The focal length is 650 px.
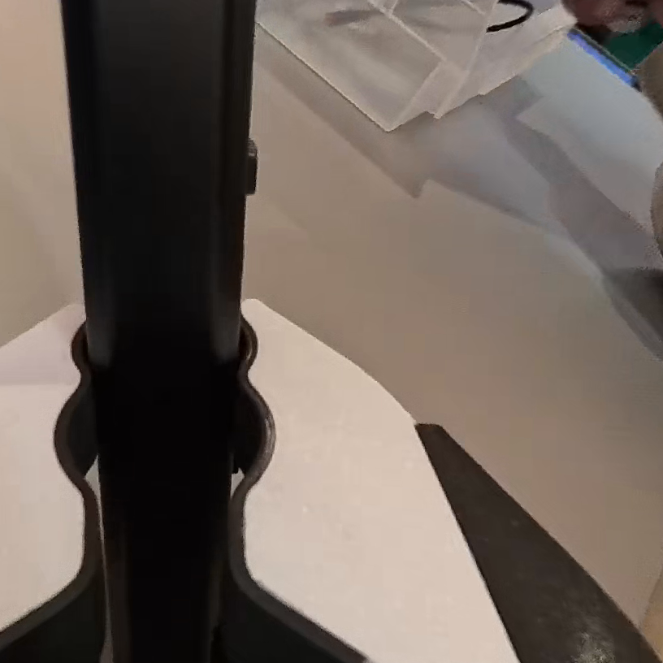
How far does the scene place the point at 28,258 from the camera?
221 mm

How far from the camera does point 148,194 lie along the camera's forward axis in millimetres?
81

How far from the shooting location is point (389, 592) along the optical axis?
0.072m

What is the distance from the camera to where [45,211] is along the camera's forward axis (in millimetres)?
237

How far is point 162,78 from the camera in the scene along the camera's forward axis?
0.244 ft

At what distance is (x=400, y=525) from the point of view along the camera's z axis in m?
0.081

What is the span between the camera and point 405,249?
0.340 metres

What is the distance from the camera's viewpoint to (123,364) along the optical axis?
9.3 centimetres

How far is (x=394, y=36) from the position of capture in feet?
1.201
